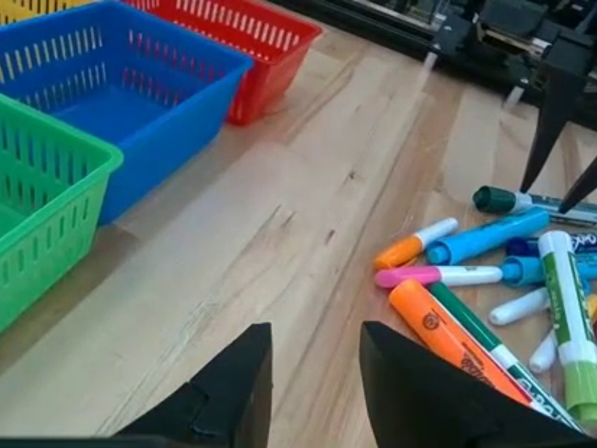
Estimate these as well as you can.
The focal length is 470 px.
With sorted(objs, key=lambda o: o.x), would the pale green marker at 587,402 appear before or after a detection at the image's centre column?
after
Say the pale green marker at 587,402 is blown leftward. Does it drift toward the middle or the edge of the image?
the middle
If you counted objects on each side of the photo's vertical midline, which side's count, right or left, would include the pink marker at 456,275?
right
